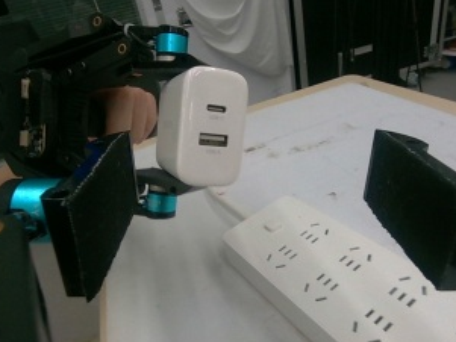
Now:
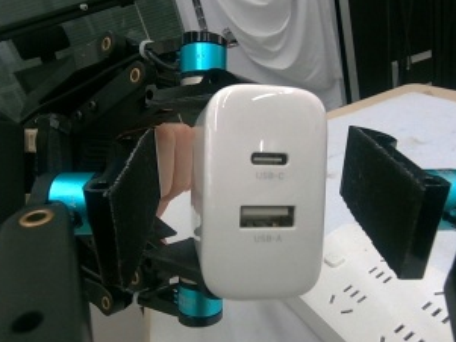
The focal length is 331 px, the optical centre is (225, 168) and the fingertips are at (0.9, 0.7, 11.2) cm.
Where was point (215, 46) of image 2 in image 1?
[181, 36]
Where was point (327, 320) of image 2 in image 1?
[264, 273]
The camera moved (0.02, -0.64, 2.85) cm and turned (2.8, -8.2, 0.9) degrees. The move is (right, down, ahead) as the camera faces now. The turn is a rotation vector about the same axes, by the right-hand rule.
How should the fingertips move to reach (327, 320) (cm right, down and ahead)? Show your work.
In image 1: (264, 273)
Lens distortion: small
Without the rotation = (264, 273) rotated by (-2.8, 8.2, -0.9) degrees = (316, 293)
Parallax in y = 293 - 320 = -27 px
Pixels from centre = 293 - 168 = 125 px
Depth = (focal length × move down - pixels from centre × move ahead) / parallax = (331 × (-0.64) - 125 × 2.85) / (-27) = (-211.84 - 356.25) / (-27) = -568.09 / (-27) = 21.0 cm
Right of the camera = (x - centre x) × depth / focal length = (327 - 225) × 21.0 / 331 = 6.5 cm
Down from the camera = (y - centre y) × depth / focal length = (320 - 168) × 21.0 / 331 = 9.6 cm
From the fingertips = (right, down, depth) - fingertips = (6.5, 9.6, 21.0) - (0.9, 0.7, 11.2) = (5.6, 8.9, 9.8) cm
Between the fingers? no
